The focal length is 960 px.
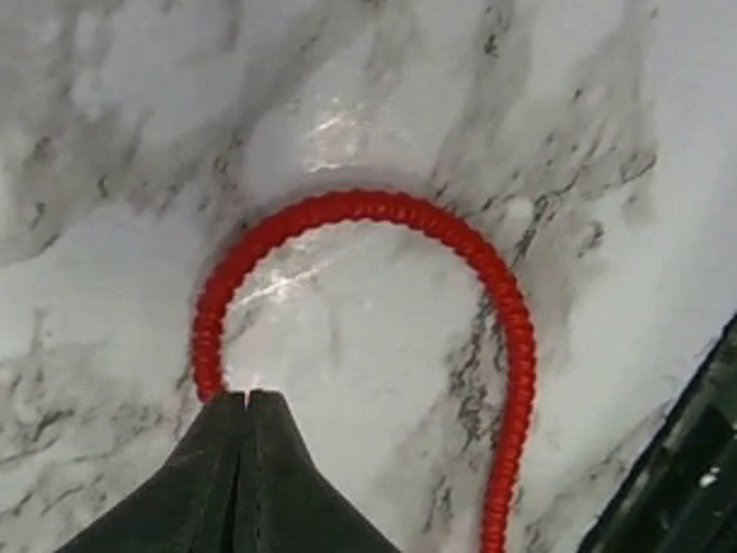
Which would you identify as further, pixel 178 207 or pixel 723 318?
pixel 723 318

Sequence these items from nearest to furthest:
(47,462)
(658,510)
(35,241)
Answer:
(35,241)
(47,462)
(658,510)

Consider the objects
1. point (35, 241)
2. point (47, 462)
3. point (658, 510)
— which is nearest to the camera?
point (35, 241)

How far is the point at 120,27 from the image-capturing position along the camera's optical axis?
144 millimetres

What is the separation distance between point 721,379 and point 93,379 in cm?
12.9

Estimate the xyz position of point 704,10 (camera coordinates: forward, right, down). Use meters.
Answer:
(0.161, 0.055, -0.043)

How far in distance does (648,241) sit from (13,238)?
0.114 m

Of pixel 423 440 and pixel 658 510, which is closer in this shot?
pixel 423 440

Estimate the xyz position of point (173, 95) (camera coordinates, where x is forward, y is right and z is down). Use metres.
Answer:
(0.151, -0.031, -0.029)

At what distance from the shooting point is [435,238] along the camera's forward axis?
0.168 metres

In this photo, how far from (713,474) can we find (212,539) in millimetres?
156

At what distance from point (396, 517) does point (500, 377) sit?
39 millimetres

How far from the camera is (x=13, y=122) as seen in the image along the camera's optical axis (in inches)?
5.81

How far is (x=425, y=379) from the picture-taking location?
0.610 feet

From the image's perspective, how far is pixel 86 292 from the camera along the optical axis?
0.537 feet

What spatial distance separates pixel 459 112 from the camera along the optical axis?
0.529 feet

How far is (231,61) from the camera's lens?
150mm

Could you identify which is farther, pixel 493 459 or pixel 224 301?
pixel 493 459

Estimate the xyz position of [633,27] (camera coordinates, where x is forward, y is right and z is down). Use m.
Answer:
(0.160, 0.043, -0.041)

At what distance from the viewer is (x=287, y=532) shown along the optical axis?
89 mm

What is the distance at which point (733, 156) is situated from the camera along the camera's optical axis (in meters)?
0.175

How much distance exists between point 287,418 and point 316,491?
30 mm
